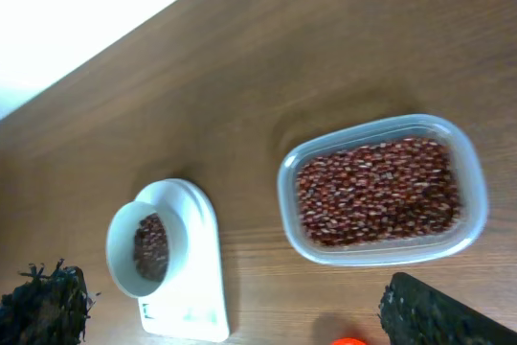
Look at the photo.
The gripper's remaining advance to be level with the scale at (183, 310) is 239 mm.
Looking through the wrist camera, the vertical separation between the gripper's forward line and the scale is 282 mm down.
The side of the gripper that the scale is on is the left.
